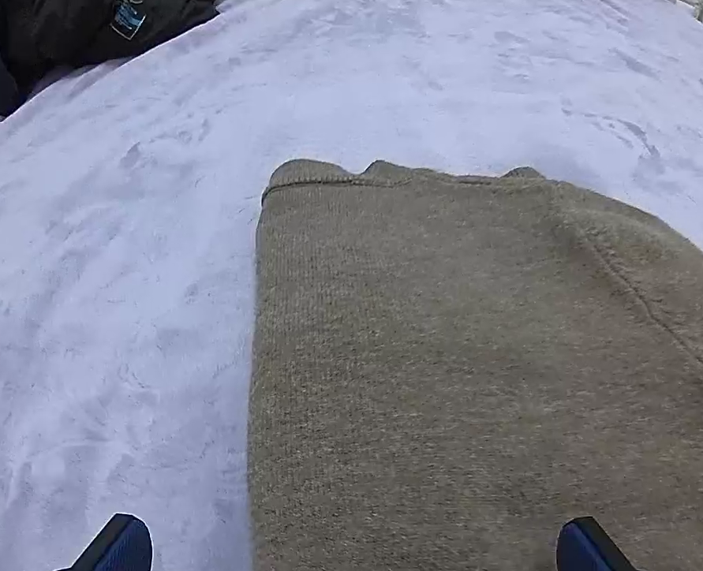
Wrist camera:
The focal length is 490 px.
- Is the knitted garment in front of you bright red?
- No, it's a brownish olive colour.
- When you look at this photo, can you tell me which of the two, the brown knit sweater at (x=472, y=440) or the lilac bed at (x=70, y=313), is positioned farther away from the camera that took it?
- The lilac bed.
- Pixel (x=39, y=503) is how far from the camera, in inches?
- 6.1 in.
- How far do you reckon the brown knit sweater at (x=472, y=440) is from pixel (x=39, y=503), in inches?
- 6.7 in.
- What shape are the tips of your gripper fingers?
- Rounded at the ends
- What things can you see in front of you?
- I can see a brownish knitted garment on a pale lilac plush cover, a dark item with a small label in the corner, and the tips of my gripper.
